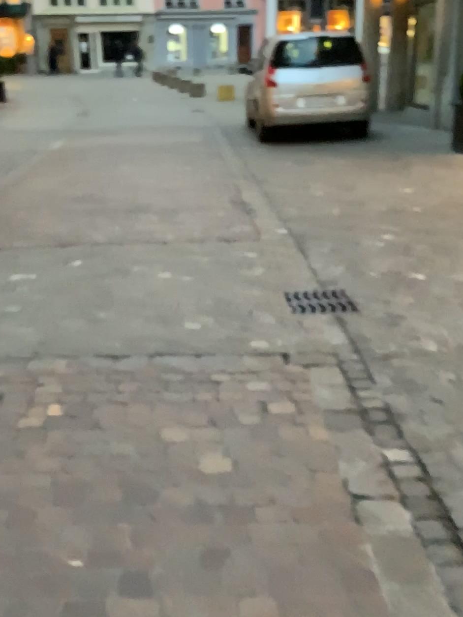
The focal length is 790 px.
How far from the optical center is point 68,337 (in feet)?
12.7

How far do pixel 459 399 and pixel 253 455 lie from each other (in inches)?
36.2

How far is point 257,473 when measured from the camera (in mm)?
2601

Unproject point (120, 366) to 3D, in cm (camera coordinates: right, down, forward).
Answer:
(-49, 26, 349)

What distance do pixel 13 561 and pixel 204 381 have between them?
1.34 metres

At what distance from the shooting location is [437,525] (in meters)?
2.30

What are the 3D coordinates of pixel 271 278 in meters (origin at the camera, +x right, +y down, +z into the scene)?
(0.24, -0.18, 4.83)

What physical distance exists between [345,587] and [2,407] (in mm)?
1634

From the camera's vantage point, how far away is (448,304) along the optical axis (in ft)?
14.0

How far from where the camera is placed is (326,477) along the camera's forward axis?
2579 millimetres

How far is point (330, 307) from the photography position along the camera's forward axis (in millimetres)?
4281

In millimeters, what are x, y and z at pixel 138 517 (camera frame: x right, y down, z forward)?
(-277, 625, 2347)

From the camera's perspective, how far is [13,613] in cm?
194

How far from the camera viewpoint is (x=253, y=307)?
4.30m

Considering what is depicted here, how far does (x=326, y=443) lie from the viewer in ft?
9.19
